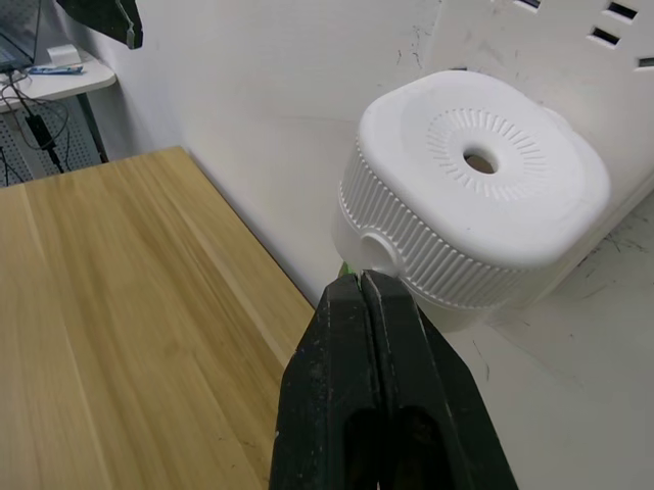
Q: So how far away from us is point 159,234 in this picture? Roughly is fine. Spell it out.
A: forty-two centimetres
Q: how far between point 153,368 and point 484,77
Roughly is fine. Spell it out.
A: thirty centimetres
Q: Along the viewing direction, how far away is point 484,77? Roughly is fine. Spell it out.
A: eleven centimetres
